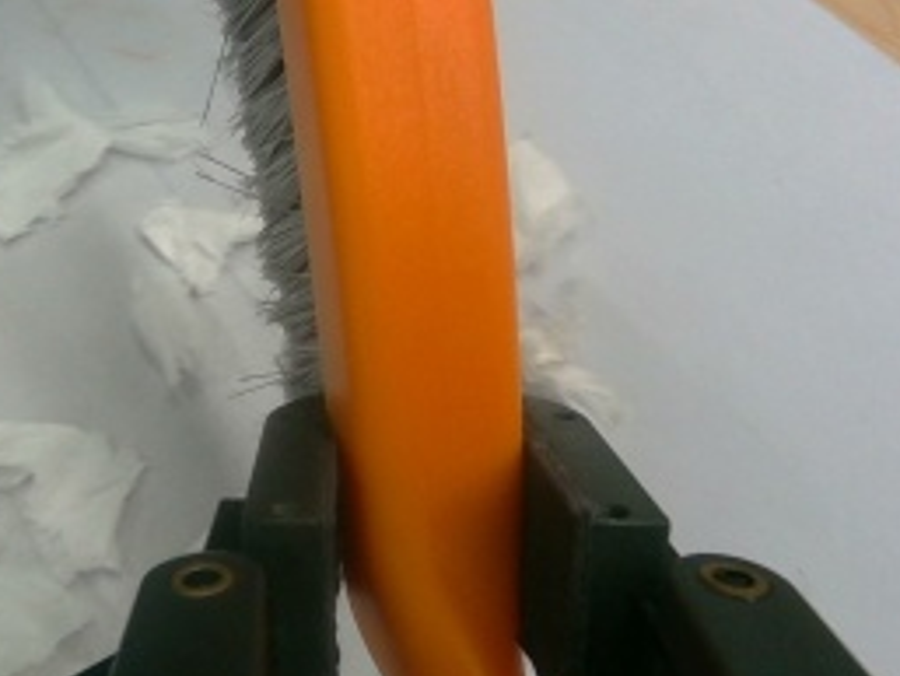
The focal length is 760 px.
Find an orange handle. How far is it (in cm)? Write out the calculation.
Position in the image: (393, 57)
Endpoints: (337, 426), (518, 404)
Apparent size = sqrt((518 - 337)^2 + (426 - 404)^2) = 182 px
Physical size ≈ 2.1 cm
Distance from the camera = focal length * physical size / apparent size = 760 * 2.1 / 182 = 8.8 cm
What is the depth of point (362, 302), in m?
0.085
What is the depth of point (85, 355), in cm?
23.5
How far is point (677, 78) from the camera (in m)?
0.310
